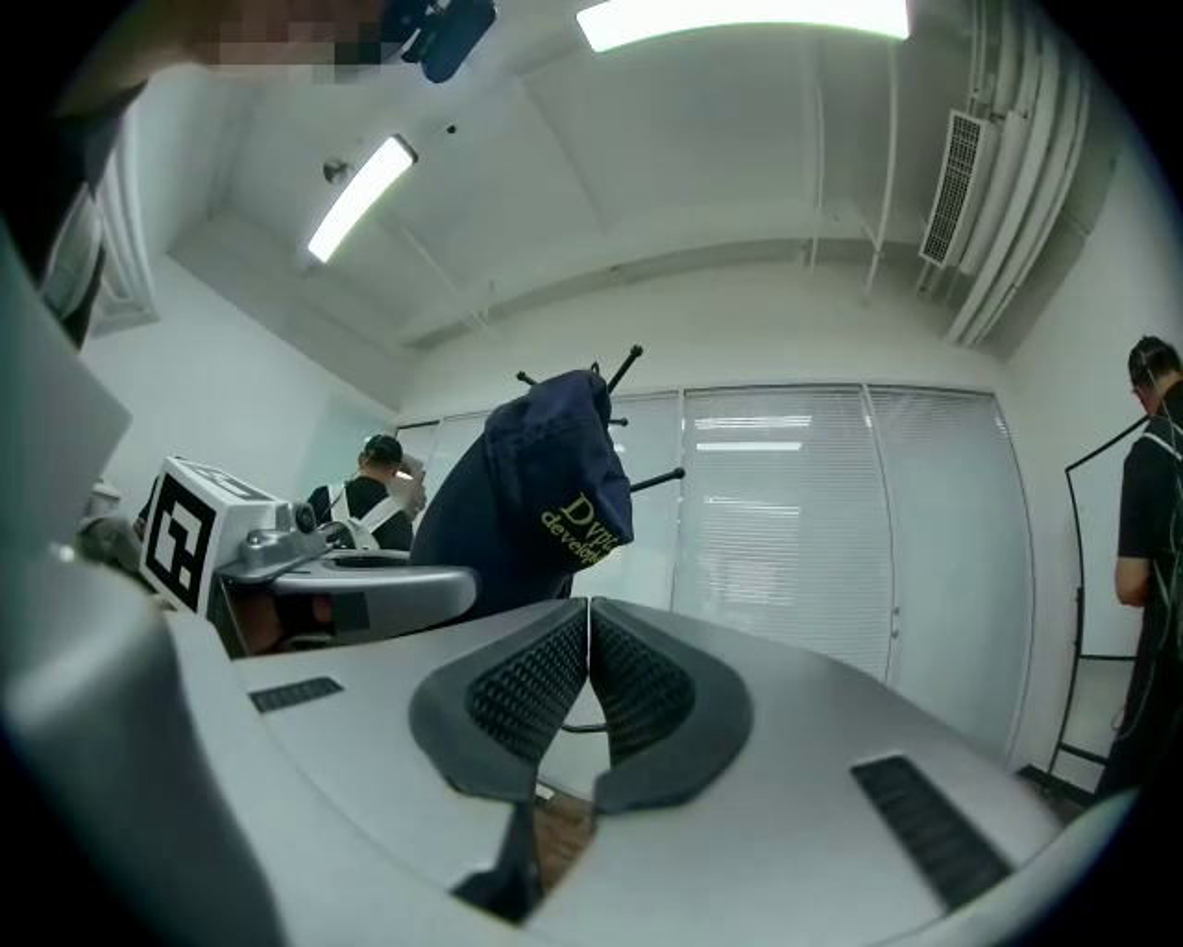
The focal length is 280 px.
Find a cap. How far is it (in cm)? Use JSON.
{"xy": [538, 491], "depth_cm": 14.6}
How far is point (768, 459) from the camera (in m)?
1.317
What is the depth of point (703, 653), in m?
0.065
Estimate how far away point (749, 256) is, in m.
1.604
